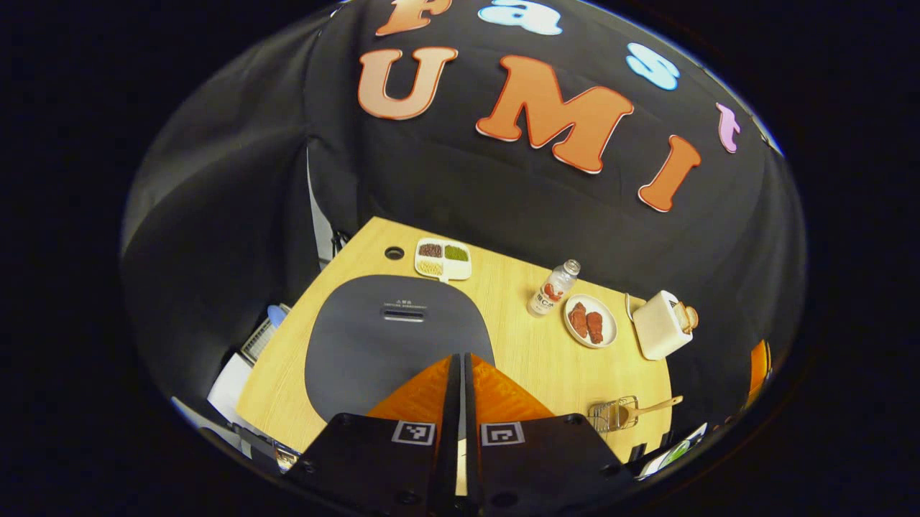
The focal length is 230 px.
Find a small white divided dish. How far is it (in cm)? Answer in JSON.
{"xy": [455, 268], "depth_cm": 64.8}
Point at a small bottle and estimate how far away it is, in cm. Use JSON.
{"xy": [557, 286], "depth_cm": 48.8}
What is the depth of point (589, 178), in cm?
52.4
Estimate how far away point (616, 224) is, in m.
0.565
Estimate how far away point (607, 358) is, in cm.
51.3
